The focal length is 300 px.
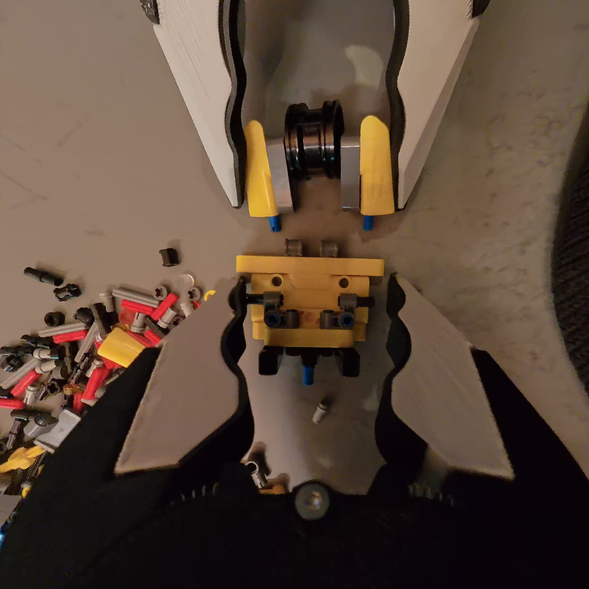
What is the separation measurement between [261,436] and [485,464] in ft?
0.394

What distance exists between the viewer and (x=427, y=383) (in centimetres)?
7.6

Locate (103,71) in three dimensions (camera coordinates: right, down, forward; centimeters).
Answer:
(-9.2, -10.8, 16.4)

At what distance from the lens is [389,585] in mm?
40

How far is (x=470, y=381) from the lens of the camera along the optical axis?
7.5 cm

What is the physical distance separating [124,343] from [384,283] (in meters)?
0.132

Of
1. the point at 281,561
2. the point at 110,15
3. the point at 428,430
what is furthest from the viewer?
the point at 110,15

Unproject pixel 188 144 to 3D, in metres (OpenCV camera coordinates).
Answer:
(-0.051, -0.073, 0.160)

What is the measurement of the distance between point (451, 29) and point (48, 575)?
154mm

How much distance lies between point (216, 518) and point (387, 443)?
0.041 meters

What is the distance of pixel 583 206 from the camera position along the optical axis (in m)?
0.127

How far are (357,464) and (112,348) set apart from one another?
0.445 ft

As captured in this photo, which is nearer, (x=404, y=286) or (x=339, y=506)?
(x=339, y=506)

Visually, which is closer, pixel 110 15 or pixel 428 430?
pixel 428 430

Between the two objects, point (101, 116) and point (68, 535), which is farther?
point (101, 116)

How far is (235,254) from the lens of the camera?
0.158m

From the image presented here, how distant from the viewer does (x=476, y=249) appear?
0.480ft

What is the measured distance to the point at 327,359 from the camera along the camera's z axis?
6.01 inches

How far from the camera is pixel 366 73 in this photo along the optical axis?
0.498 ft

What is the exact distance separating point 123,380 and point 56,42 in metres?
0.182

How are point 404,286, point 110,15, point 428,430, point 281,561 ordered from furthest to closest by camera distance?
point 110,15 → point 404,286 → point 428,430 → point 281,561

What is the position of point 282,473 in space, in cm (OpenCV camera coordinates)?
(-0.5, 9.5, 15.4)

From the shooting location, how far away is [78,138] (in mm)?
165
